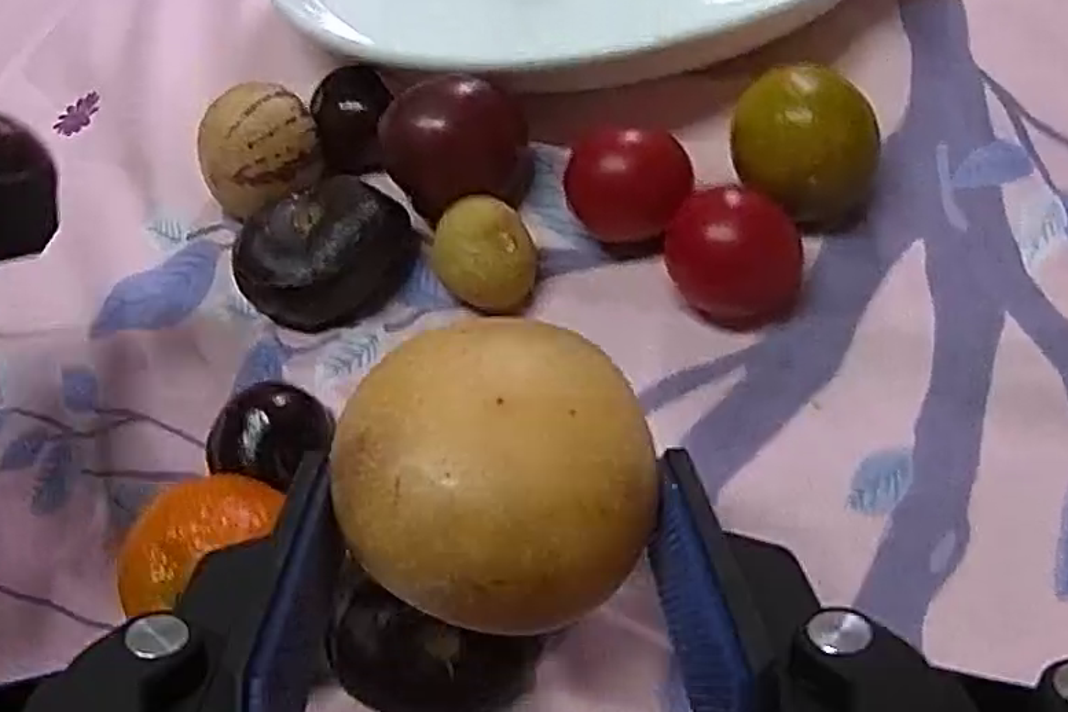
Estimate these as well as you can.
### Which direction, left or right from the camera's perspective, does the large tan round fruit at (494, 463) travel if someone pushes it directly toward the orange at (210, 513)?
left

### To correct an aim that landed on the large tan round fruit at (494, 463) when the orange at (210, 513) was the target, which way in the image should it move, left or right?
left

